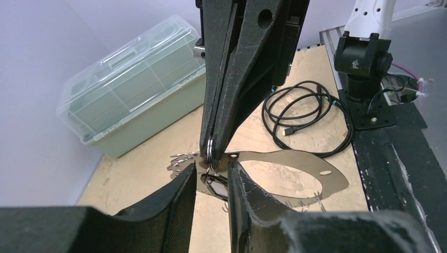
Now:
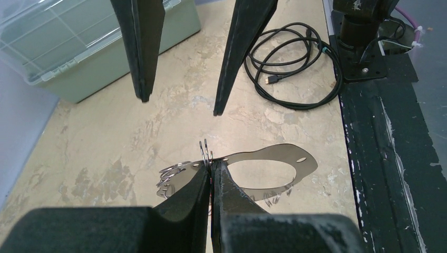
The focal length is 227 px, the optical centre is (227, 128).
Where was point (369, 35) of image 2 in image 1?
[373, 89]
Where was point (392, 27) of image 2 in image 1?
[394, 80]
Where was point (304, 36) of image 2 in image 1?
[315, 91]
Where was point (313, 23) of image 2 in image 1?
[323, 81]
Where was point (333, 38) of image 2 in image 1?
[342, 92]
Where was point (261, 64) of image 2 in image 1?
[278, 118]
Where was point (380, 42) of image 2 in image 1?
[385, 93]
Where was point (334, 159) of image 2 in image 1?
[353, 205]
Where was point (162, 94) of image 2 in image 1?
[191, 147]
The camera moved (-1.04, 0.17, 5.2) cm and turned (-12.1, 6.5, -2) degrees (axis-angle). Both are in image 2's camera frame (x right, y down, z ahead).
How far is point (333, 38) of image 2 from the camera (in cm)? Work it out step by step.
Match in image 1: (342, 92)
Lens distortion: small
With the camera's turn undone = (342, 92) rotated by (12.1, -6.5, 2) degrees = (318, 47)
Shift in x = 318 - 333 = -15 px
Pixels from centre = 318 - 227 = 91 px
Depth = (focal length * move right - pixels from centre * move ahead) / shift = (227 * (-1.04) - 91 * 5.2) / (-15) = (-236.08 - 473.2) / (-15) = -709.28 / (-15) = 47.3 cm
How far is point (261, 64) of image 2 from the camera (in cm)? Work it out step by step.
Match in image 1: (278, 118)
Lens distortion: small
With the camera's turn undone = (278, 118) rotated by (12.1, -6.5, 2) degrees = (254, 71)
Shift in x = 254 - 261 = -7 px, too small to triangulate
Depth ≈ 47.5 cm
